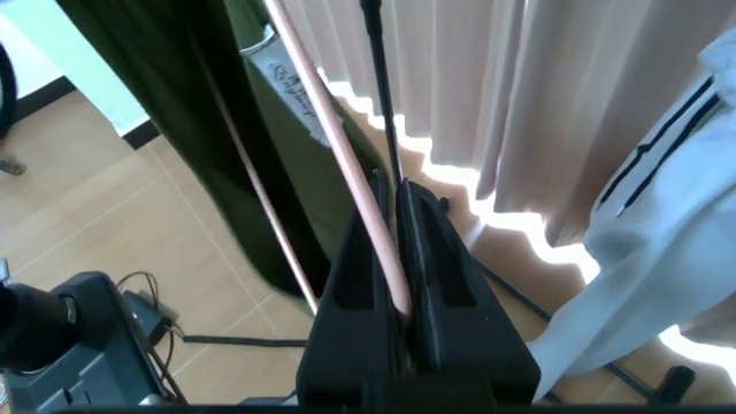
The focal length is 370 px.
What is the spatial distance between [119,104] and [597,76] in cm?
181.0

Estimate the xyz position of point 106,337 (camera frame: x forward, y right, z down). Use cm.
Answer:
(43.7, -30.5, 15.1)

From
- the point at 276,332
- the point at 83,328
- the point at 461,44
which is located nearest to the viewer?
the point at 83,328

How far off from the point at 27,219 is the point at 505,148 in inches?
80.78

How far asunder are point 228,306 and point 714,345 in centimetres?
131.2

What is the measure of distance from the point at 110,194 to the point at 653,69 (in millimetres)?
1924

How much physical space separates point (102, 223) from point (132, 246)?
9.39 inches

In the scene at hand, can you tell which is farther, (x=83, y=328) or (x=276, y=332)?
(x=276, y=332)

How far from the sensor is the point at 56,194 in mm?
1734

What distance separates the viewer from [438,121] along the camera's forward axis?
3.488 feet

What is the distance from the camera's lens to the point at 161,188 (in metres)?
1.607

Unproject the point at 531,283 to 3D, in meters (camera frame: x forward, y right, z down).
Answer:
(1.019, 0.452, 0.203)

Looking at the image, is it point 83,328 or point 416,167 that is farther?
point 416,167

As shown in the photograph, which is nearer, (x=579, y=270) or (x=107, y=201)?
(x=579, y=270)

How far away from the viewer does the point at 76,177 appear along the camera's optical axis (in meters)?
1.768

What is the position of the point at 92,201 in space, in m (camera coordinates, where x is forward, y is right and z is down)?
(1.658, -1.221, -0.032)

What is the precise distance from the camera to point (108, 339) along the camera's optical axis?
1.430ft

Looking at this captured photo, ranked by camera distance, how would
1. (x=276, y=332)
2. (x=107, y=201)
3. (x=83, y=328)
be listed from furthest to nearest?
(x=107, y=201) > (x=276, y=332) > (x=83, y=328)

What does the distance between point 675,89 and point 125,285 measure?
5.480 feet

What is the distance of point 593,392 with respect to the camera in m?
0.858

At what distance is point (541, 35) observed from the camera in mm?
669

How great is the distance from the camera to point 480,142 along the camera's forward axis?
1008mm

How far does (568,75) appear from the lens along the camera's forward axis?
69.4 centimetres
